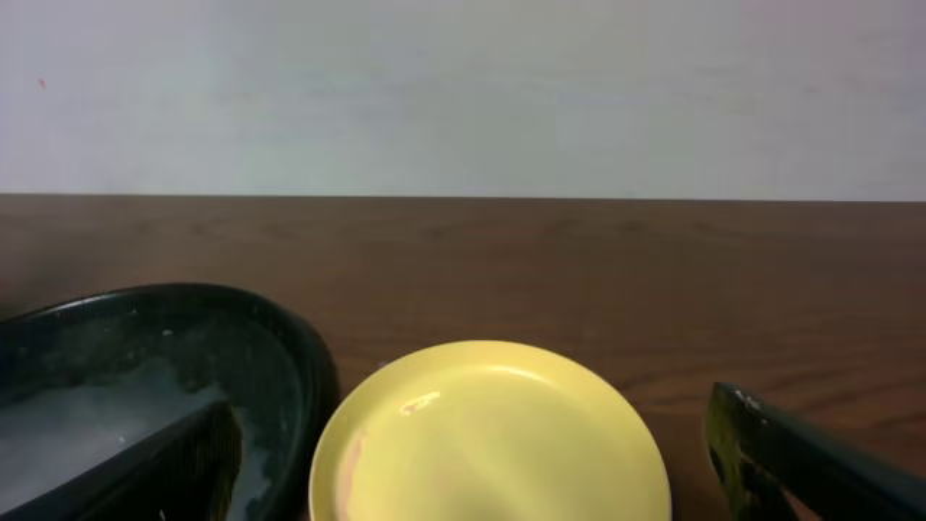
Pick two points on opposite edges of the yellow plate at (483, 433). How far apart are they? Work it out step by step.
Real span ≈ 18.7 cm
Opposite edges: (324, 431), (647, 431)
Span in pixels = 647 - 324 = 323 px
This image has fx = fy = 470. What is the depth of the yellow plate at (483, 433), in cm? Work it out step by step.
Depth = focal length · real span / span in pixels = 470 · 18.7 / 323 = 27.2 cm
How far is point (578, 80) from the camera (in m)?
0.54
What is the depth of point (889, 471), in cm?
6.1
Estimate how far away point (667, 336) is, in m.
0.37
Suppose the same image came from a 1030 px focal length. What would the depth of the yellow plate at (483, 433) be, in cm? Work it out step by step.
Depth = focal length · real span / span in pixels = 1030 · 18.7 / 323 = 59.6 cm
